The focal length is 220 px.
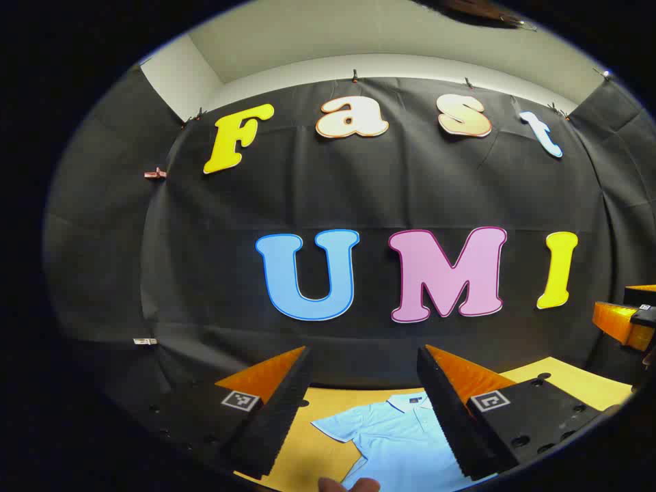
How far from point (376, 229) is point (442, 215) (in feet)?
0.624

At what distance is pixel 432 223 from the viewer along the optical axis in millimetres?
534

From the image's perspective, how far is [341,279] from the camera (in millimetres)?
573

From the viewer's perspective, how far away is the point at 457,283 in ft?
1.667

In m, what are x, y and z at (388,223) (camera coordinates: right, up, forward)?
(0.158, 0.069, 0.557)

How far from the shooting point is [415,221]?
54.2 cm

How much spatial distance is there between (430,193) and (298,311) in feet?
1.722

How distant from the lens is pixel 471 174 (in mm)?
512

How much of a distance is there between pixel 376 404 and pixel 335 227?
64.3 centimetres

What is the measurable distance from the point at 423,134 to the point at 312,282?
1.991 ft

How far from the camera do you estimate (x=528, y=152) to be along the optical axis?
427mm

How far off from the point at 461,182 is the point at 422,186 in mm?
125

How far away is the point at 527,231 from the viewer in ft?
1.461

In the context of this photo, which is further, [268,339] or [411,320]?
[268,339]

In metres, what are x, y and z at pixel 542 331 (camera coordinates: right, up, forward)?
(0.728, -0.345, 0.422)

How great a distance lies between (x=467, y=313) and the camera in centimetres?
49.9

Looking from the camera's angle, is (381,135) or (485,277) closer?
(485,277)

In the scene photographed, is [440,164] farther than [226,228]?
No

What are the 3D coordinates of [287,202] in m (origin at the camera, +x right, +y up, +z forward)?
(-0.118, 0.138, 0.604)

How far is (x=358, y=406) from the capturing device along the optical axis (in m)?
0.515

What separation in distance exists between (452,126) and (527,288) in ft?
2.122
